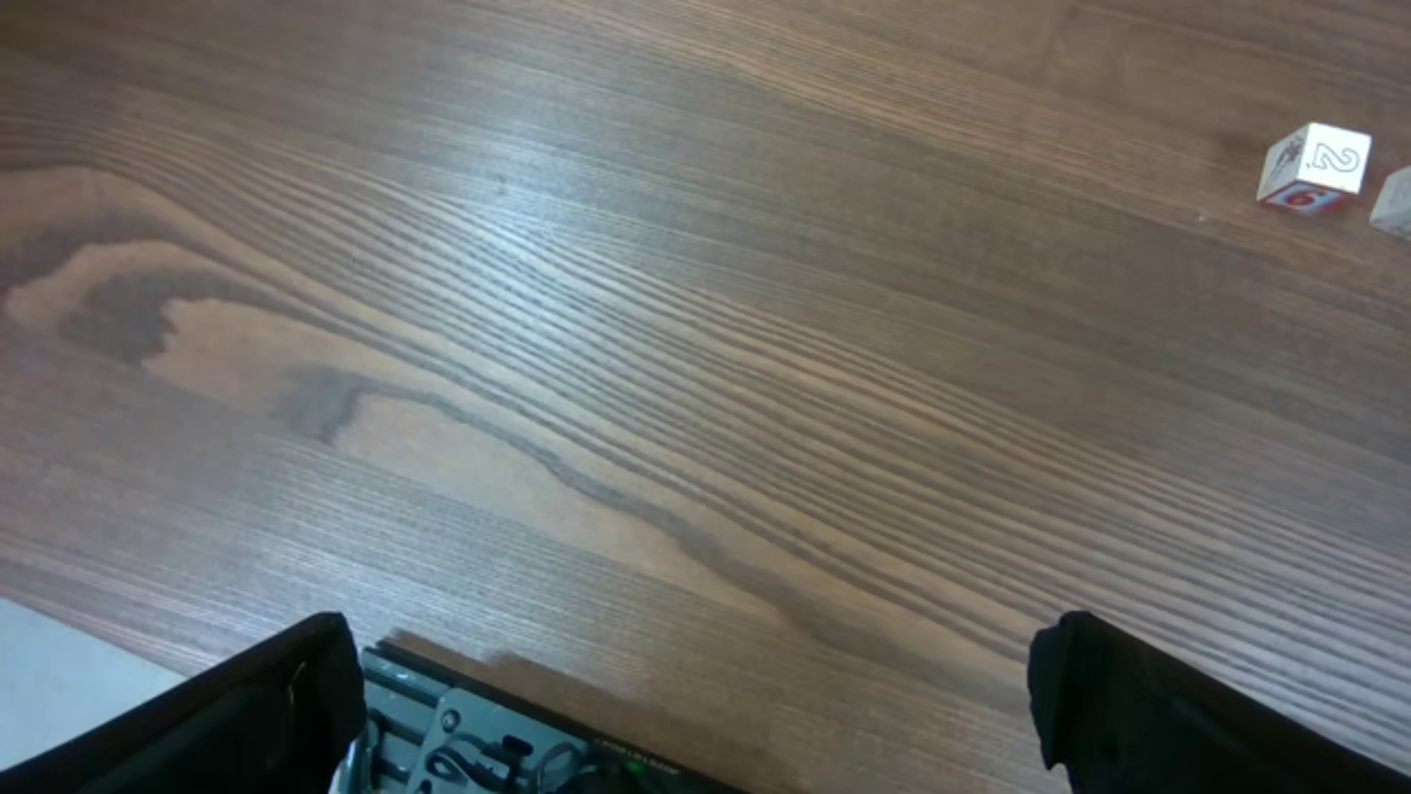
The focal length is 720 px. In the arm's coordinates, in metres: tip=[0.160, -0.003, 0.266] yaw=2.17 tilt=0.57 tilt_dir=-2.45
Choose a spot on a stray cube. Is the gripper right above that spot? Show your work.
Stray cube: at (1315, 164)
Spot straight below the gripper: (735, 524)
Offset right in the picture ≈ 0.280 m
Offset up in the picture ≈ 0.178 m
Picture right, in the arm's axes = (cos(yaw), sin(yaw)) = (cos(2.17), sin(2.17)) = (-0.564, 0.826)
Picture up, in the arm's axes = (-sin(yaw), cos(yaw)) = (-0.826, -0.564)
Move = offset right × picture right + offset up × picture up = 0.280 × (-0.564, 0.826) + 0.178 × (-0.826, -0.564) = (-0.305, 0.131) m
New position = tip + move = (0.160, -0.003) + (-0.305, 0.131) = (-0.145, 0.128) m
Distance to move = √((-0.305)² + 0.131²) = 0.332 m
Lined up (within 0.02 m)? 0.332 ≥ 0.02, so no
